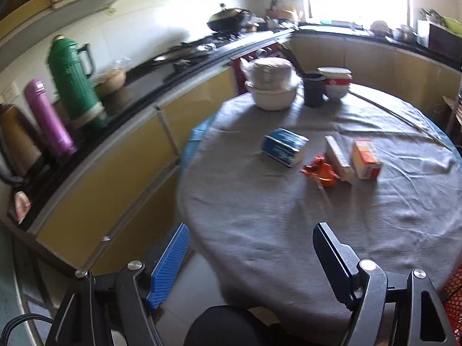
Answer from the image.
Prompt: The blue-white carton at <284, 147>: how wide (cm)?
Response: 10 cm

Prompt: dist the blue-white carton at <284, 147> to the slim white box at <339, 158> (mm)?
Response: 125 mm

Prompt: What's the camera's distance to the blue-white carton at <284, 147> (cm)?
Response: 44 cm

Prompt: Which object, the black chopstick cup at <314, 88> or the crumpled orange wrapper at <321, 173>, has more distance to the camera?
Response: the black chopstick cup

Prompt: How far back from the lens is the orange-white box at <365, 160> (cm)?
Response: 36 cm

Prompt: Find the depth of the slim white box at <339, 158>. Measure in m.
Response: 0.37 m

